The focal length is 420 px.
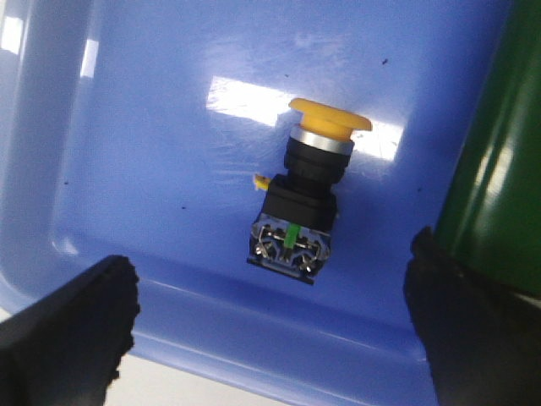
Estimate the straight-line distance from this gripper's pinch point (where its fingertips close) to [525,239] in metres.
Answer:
0.082

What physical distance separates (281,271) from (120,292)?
0.311 ft

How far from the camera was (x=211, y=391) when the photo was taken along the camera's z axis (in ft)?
0.769

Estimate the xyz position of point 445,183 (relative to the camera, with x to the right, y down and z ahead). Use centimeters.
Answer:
(8.3, -0.1, 19.8)

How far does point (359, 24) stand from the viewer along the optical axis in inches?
7.53

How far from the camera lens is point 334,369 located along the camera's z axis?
8.16 inches

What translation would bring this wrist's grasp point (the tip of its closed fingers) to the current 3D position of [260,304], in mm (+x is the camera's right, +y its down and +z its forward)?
(-5, 30, 107)

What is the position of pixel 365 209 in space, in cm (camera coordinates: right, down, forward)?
(4.7, 1.1, 20.5)

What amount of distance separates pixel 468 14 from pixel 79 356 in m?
0.195

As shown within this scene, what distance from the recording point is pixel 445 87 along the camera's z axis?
191 millimetres

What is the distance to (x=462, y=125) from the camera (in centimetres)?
19.3

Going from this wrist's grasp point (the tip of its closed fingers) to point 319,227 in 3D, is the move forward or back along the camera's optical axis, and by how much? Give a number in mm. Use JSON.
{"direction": "forward", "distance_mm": 68}

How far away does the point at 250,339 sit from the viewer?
21.2cm

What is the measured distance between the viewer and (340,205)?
20.7 centimetres

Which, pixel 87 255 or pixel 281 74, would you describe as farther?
pixel 87 255

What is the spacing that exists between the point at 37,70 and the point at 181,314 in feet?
0.449

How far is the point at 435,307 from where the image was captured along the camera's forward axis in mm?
103

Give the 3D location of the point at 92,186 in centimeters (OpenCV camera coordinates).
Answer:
(-9.5, 0.0, 22.4)

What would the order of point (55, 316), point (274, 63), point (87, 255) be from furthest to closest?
point (87, 255) → point (274, 63) → point (55, 316)

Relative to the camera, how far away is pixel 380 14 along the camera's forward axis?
0.189 meters

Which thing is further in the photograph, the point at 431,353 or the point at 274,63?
the point at 274,63

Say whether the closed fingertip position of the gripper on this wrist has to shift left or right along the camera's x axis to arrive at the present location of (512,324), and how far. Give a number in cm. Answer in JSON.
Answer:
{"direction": "right", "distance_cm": 4.3}

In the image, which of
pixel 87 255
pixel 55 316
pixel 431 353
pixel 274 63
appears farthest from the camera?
pixel 87 255

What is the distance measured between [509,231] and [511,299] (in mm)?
54

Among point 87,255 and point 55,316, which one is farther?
point 87,255

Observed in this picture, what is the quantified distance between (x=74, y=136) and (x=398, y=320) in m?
0.193

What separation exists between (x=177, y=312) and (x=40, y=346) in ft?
0.492
